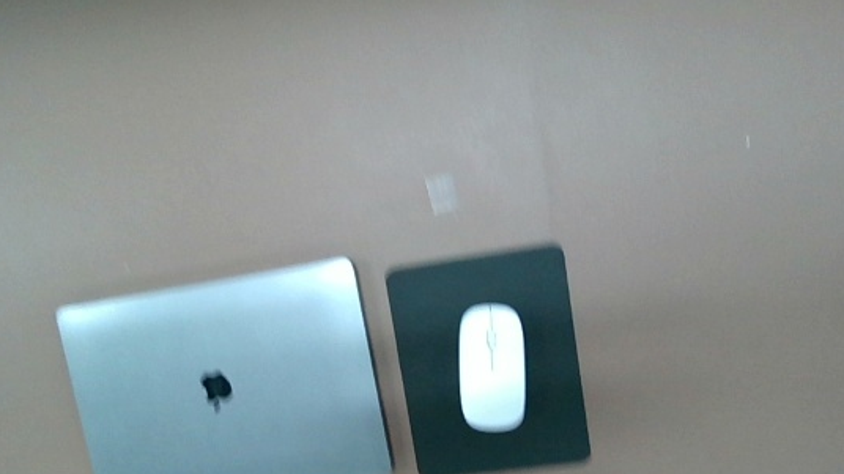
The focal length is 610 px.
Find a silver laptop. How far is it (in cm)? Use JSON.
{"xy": [229, 388], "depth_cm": 58.7}
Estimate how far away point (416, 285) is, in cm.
56.5
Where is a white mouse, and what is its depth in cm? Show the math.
Pixel: (492, 340)
Edges: (492, 304), (492, 432)
Apparent size = 432 - 304 = 128 px
Physical size: about 11.7 cm
Depth = focal length * physical size / apparent size = 610 * 11.7 / 128 = 55.8 cm
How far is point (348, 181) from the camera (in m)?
0.560
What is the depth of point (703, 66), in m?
0.514
